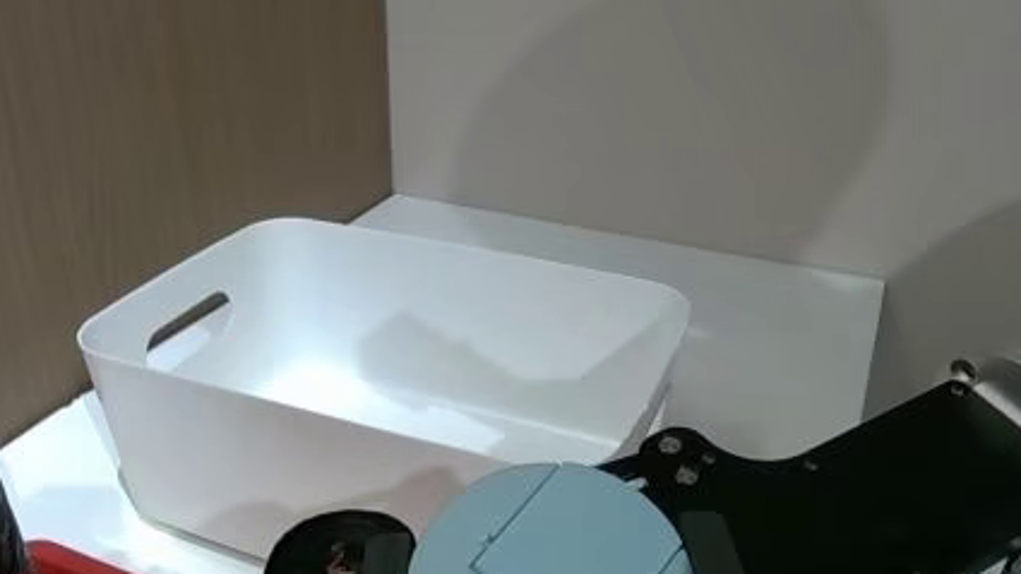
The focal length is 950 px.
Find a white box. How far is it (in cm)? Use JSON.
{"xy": [315, 366], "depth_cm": 65.7}
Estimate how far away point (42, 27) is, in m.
0.562
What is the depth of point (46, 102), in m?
0.575
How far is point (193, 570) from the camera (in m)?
0.497
